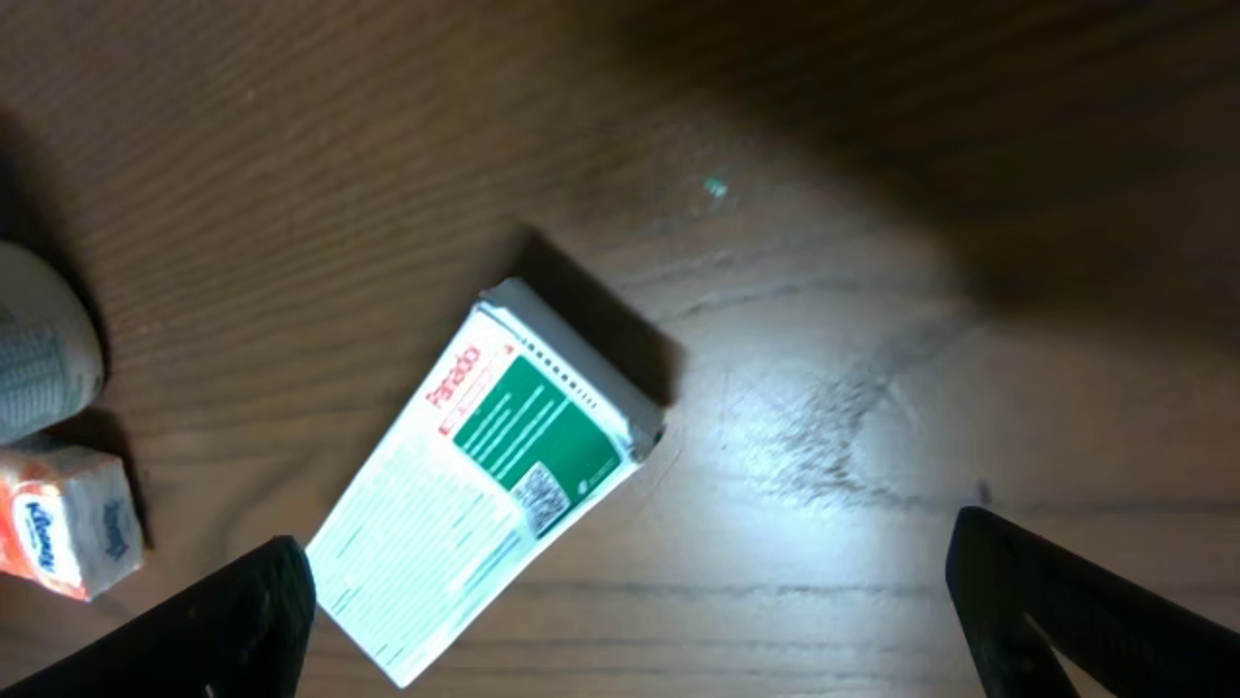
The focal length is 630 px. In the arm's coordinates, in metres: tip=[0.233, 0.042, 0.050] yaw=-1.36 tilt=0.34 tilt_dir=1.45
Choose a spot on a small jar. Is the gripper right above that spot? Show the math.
Small jar: pixel (49, 342)
Going straight down, the gripper lands at: (701, 408)
Gap right in the picture ≈ -0.211 m
Gap up in the picture ≈ -0.001 m
Picture right, in the arm's axes = (cos(yaw), sin(yaw)) = (cos(-1.36), sin(-1.36)) = (0.209, -0.978)
Picture up, in the arm's axes = (-sin(yaw), cos(yaw)) = (0.978, 0.209)
Move = gap right · picture right + gap up · picture up = -0.211 · (0.209, -0.978) + (-0.001) · (0.978, 0.209) = (-0.045, 0.206) m
Target = tip + move = (0.233, 0.042) + (-0.045, 0.206) = (0.188, 0.248) m
Distance to move = √((-0.045)² + 0.206²) = 0.211 m
Lined up (within 0.02 m)? 0.211 ≥ 0.02, so no
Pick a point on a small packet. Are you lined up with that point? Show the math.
Small packet: pixel (70, 532)
Going straight down, the gripper lands at: (701, 408)
Gap right in the picture ≈ -0.217 m
Gap up in the picture ≈ -0.070 m
Picture right, in the arm's axes = (cos(yaw), sin(yaw)) = (cos(-1.36), sin(-1.36)) = (0.209, -0.978)
Picture up, in the arm's axes = (-sin(yaw), cos(yaw)) = (0.978, 0.209)
Move = gap right · picture right + gap up · picture up = -0.217 · (0.209, -0.978) + (-0.070) · (0.978, 0.209) = (-0.114, 0.198) m
Target = tip + move = (0.233, 0.042) + (-0.114, 0.198) = (0.119, 0.240) m
Distance to move = √((-0.114)² + 0.198²) = 0.228 m
Lined up (within 0.02 m)? 0.228 ≥ 0.02, so no
